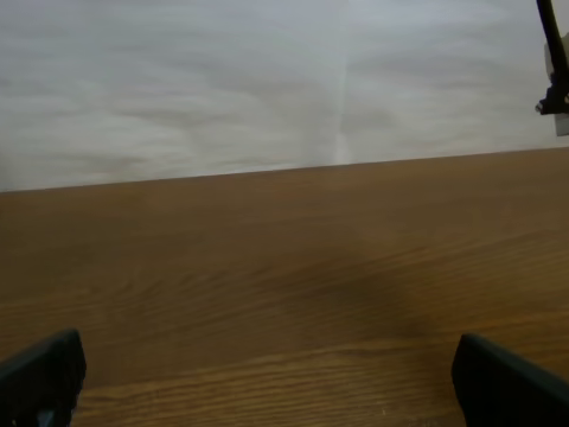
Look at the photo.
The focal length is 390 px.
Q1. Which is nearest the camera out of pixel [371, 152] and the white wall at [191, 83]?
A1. white wall at [191, 83]

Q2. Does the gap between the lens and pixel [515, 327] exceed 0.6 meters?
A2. No.

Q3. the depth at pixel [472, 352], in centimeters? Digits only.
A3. 9

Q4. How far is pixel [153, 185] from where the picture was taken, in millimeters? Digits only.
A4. 603

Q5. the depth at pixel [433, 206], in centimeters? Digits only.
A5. 56

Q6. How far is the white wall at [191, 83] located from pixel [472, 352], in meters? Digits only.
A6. 0.56

